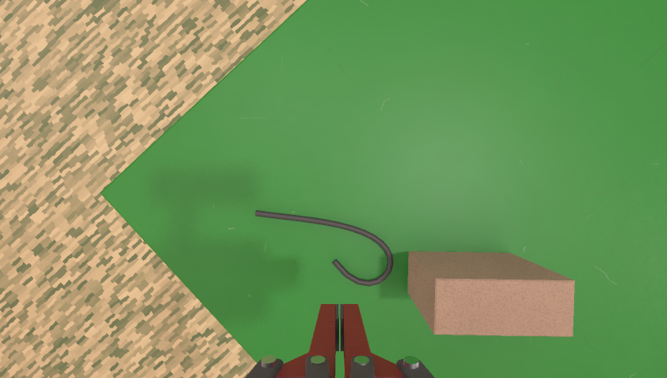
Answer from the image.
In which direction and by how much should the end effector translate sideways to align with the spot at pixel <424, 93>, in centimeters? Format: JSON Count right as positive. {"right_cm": 6.7}
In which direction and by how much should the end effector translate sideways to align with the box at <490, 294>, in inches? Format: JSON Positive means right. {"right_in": 3.4}
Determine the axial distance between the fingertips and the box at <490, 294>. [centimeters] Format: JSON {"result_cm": 4.3}
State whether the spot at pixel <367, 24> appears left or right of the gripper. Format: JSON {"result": "right"}
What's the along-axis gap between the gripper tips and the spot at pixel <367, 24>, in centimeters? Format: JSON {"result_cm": 12.2}
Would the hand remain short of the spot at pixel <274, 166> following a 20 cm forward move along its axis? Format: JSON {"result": false}
